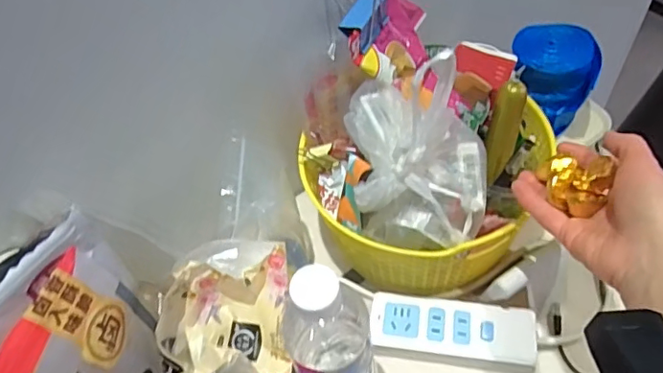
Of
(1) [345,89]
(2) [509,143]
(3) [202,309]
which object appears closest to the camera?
(3) [202,309]

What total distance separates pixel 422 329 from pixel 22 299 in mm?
337

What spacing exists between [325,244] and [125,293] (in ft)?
0.814

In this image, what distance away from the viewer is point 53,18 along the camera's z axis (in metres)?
0.536

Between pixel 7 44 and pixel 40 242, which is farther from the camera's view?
pixel 7 44

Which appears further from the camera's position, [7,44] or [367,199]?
[7,44]

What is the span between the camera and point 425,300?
0.538 m

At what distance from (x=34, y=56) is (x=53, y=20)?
4.0 centimetres

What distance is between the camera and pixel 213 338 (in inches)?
17.60

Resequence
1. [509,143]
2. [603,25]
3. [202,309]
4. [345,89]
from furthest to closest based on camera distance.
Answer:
[603,25]
[345,89]
[509,143]
[202,309]

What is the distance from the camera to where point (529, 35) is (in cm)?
55.6

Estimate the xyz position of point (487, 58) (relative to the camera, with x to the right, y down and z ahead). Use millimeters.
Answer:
(155, -127, 531)

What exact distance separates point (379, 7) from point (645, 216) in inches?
11.12

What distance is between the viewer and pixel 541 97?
554mm

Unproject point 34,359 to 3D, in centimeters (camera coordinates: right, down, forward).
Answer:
(-18.8, 10.9, 34.3)

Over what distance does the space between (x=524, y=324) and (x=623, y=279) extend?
21.0 centimetres

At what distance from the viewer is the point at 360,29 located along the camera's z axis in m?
0.468

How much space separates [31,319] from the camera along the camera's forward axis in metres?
0.348

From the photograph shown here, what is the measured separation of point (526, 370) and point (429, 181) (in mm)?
218

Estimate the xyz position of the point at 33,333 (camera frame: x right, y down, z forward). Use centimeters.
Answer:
(-18.9, 9.3, 34.5)

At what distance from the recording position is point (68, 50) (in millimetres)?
570

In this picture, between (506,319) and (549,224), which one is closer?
(549,224)

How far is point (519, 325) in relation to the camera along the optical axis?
50.8cm
